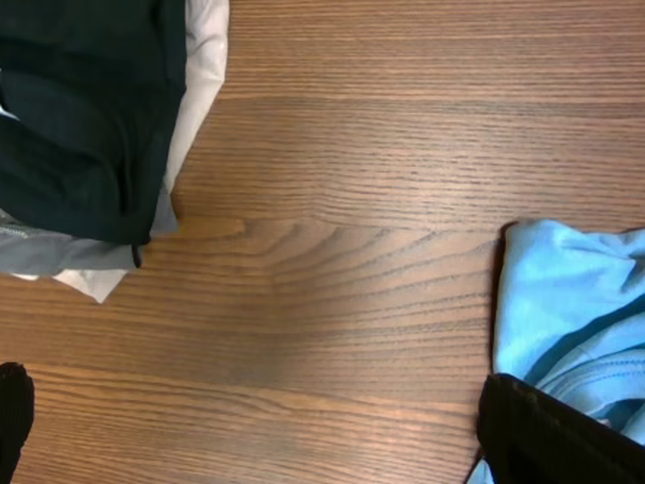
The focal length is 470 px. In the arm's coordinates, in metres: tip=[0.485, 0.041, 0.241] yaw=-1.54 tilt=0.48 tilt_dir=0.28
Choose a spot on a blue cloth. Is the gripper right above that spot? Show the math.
Blue cloth: at (609, 319)
Going straight down, the gripper lands at: (300, 273)
Gap right in the image ≈ 0.195 m
Gap up in the image ≈ -0.022 m
Image right, in the arm's axes = (cos(yaw), sin(yaw)) = (cos(-1.54), sin(-1.54)) = (0.031, -1.000)
Image up, in the arm's axes = (-sin(yaw), cos(yaw)) = (1.000, 0.031)
Move = gap right · image right + gap up · image up = 0.195 · (0.031, -1.000) + (-0.022) · (1.000, 0.031) = (-0.016, -0.196) m
New position = tip + move = (0.485, 0.041) + (-0.016, -0.196) = (0.469, -0.155) m
Distance to move = √((-0.016)² + (-0.196)²) = 0.197 m
Lined up (within 0.02 m)? 0.197 ≥ 0.02, so no
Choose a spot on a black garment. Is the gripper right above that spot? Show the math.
Black garment: at (77, 25)
Going straight down, the gripper lands at: (300, 273)
Gap right in the image ≈ -0.116 m
Gap up in the image ≈ 0.140 m
Image right, in the arm's axes = (cos(yaw), sin(yaw)) = (cos(-1.54), sin(-1.54)) = (0.031, -1.000)
Image up, in the arm's axes = (-sin(yaw), cos(yaw)) = (1.000, 0.031)
Move = gap right · image right + gap up · image up = -0.116 · (0.031, -1.000) + 0.140 · (1.000, 0.031) = (0.136, 0.120) m
New position = tip + move = (0.485, 0.041) + (0.136, 0.120) = (0.621, 0.161) m
Distance to move = √(0.136² + 0.120²) = 0.181 m
Lined up (within 0.02 m)? 0.181 ≥ 0.02, so no
